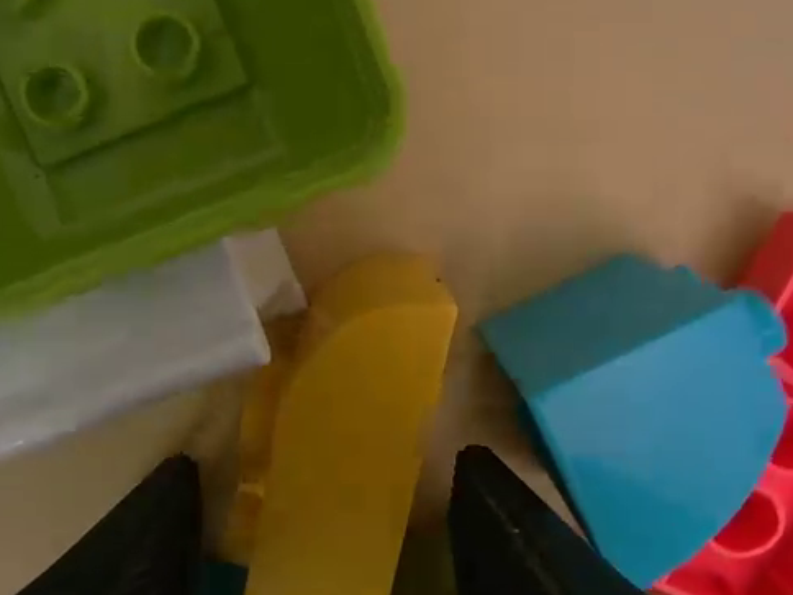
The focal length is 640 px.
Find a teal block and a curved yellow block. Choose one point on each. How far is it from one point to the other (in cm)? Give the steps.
Teal block: at (647, 404), depth ≈ 8.0 cm
Curved yellow block: at (353, 428), depth ≈ 8.2 cm
Difference across the image ≈ 3.7 cm
Depth difference = 8.2 − 8.0 = 0.2 cm
Total distance = √(difference across the image² + depth difference²) = √(3.7² + 0.2²) = 3.7 cm
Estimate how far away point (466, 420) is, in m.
0.10
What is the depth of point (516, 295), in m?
0.11
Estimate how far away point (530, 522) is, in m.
0.07
